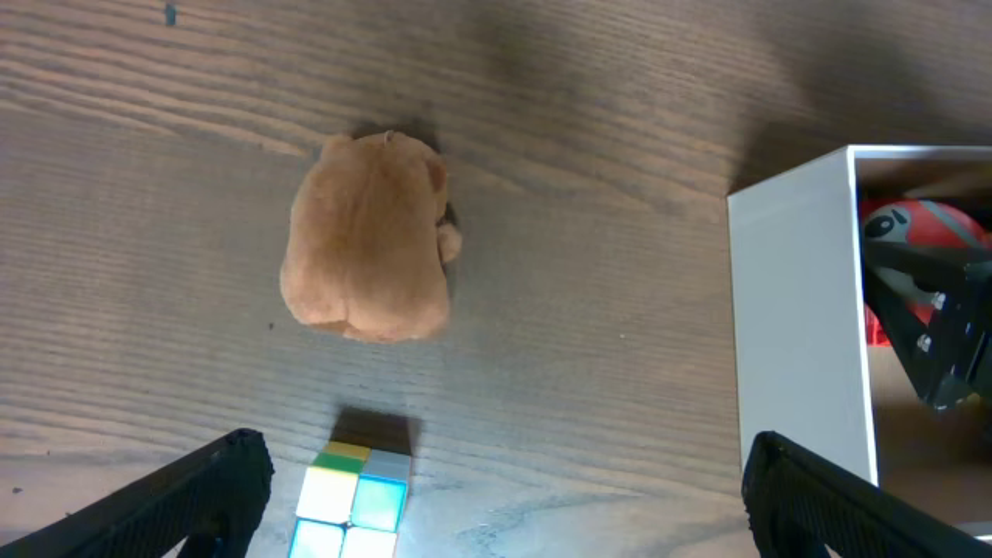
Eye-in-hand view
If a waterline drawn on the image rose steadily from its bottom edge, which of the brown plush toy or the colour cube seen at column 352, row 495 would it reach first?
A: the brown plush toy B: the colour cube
B
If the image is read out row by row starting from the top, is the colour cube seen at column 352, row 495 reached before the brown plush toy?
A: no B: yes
A
